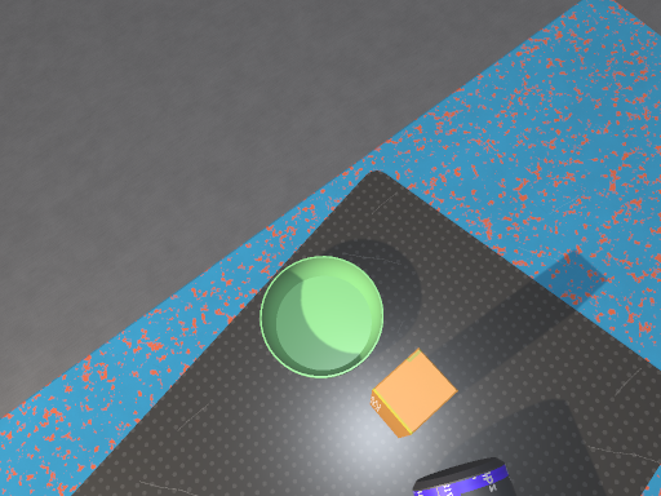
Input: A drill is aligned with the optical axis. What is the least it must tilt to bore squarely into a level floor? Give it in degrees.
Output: approx. 20°
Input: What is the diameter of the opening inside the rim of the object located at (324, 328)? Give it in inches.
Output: approx. 4 in
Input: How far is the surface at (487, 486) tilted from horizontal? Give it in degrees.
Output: approx. 20°
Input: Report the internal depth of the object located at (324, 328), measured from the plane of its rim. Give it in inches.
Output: approx. 1 in
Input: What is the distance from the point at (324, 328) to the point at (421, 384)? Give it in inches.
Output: approx. 6 in
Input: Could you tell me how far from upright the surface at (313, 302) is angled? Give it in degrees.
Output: approx. 90°
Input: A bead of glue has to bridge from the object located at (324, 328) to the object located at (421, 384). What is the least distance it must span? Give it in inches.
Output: approx. 1 in
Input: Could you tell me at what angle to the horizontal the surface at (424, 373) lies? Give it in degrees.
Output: approx. 0°
